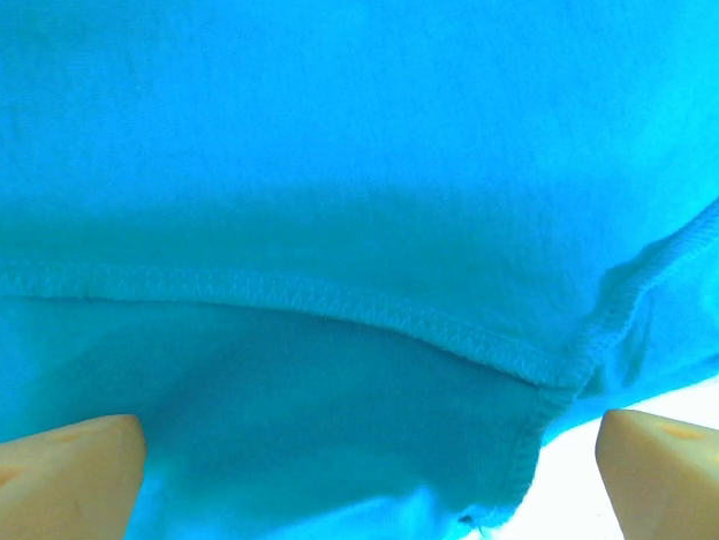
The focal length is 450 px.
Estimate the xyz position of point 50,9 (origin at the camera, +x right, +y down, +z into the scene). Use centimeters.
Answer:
(-6.2, -5.2, 8.9)

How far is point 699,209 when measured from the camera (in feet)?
0.400

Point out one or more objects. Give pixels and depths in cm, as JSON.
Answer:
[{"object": "t-shirt", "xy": [356, 164], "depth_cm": 10.3}]

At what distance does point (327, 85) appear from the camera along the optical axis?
101mm

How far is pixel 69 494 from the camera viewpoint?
0.238ft

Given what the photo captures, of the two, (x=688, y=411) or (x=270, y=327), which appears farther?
(x=688, y=411)

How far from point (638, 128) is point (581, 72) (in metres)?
0.021

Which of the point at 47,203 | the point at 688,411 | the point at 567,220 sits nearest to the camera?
the point at 47,203

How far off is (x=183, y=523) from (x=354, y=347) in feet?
0.176

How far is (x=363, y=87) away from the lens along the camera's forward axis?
0.337 ft

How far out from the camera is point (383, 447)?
107 millimetres

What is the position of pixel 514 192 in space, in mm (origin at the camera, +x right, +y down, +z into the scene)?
(38, -19, 109)

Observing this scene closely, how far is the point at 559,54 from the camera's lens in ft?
0.359

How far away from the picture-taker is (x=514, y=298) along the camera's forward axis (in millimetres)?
111

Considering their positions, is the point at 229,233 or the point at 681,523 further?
the point at 229,233

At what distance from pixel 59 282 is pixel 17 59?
45 millimetres

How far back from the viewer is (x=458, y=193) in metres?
0.107

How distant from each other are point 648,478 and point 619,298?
1.96 inches
